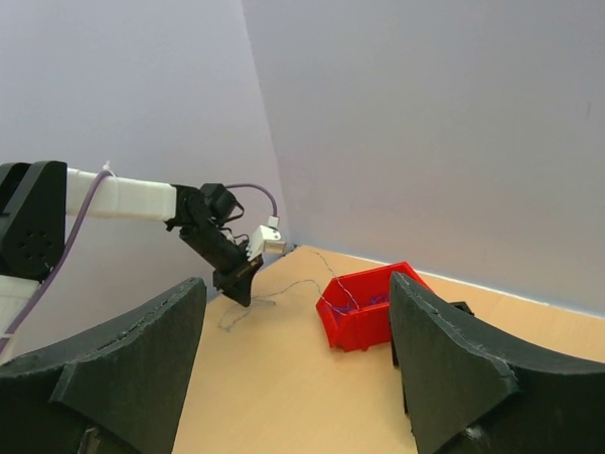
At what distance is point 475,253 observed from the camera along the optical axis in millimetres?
727

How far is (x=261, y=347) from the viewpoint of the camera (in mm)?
684

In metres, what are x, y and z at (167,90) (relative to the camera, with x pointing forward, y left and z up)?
(0.762, 0.256, 0.260)

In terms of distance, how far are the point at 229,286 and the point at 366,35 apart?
504 mm

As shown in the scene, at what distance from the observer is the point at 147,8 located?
0.710 metres

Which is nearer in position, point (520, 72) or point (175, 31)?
point (520, 72)

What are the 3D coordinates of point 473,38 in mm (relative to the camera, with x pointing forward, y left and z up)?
(585, -254, 279)

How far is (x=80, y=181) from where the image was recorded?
44.3 centimetres

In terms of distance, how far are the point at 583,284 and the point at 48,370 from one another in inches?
29.07

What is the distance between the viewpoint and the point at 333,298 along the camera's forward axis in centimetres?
72.3

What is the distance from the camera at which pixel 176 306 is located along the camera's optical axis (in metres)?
0.116

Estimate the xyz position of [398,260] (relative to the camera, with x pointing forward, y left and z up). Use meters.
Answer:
(0.866, -0.209, -0.073)

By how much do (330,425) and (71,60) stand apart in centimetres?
67.6

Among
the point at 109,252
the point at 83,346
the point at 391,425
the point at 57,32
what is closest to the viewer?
the point at 83,346

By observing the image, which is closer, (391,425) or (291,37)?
(391,425)

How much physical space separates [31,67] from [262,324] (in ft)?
1.832

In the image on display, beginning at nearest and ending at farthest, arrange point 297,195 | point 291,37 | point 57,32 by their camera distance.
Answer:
point 57,32
point 291,37
point 297,195

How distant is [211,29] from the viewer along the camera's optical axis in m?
0.806

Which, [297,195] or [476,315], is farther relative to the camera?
[297,195]

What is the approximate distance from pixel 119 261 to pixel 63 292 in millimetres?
104

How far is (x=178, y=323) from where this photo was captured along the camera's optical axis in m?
0.118

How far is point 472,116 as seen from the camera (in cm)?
63.2

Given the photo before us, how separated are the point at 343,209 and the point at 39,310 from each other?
61.7 cm
